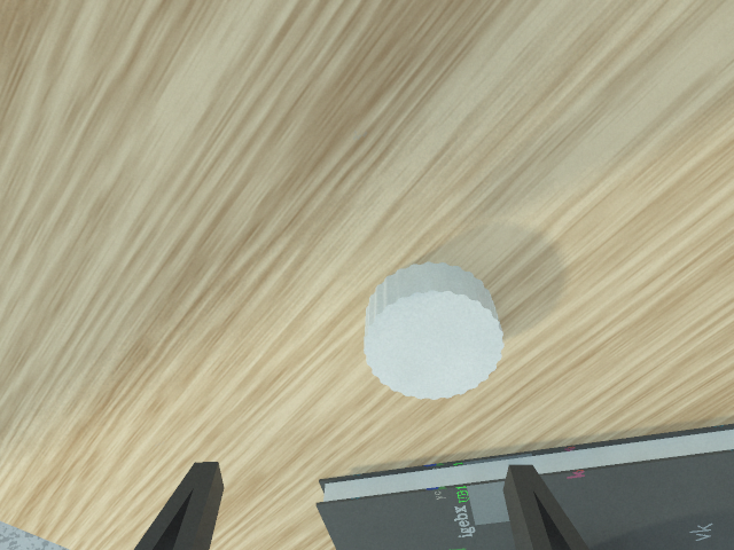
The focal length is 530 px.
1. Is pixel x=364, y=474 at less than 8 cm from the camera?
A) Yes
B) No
B) No
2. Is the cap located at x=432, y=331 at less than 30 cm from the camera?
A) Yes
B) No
A) Yes
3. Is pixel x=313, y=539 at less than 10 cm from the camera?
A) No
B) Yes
A) No
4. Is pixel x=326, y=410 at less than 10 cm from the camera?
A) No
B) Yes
A) No
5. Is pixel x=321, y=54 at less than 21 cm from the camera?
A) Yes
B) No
A) Yes
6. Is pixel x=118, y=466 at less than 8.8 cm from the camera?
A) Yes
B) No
B) No
